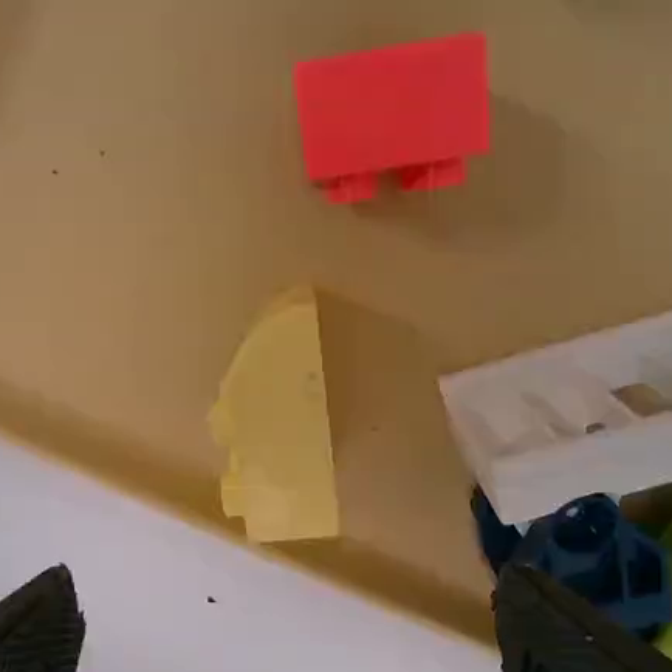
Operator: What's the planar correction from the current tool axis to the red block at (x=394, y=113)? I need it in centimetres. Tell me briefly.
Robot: Shift 2 cm to the right and 7 cm up.
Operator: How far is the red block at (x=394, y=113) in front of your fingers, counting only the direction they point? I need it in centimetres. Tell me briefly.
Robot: 5 cm ahead.
